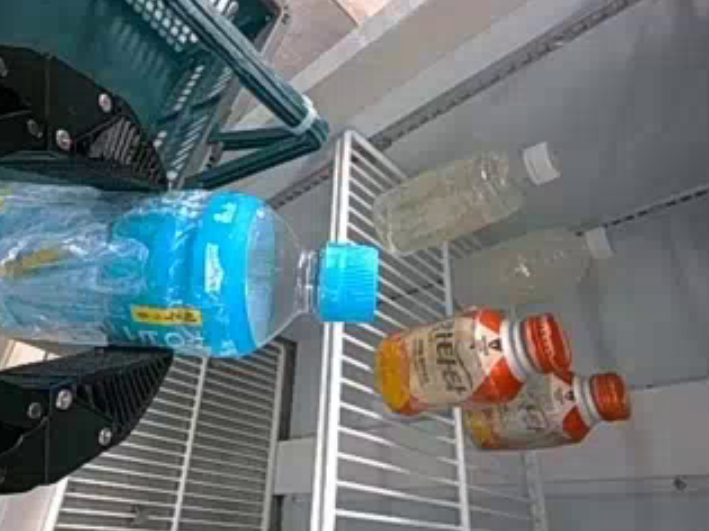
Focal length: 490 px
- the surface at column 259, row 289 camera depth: 16.5 centimeters
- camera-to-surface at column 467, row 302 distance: 51.3 centimeters
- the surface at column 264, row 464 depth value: 83.5 centimeters
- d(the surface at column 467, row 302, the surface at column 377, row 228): 13.6 centimeters
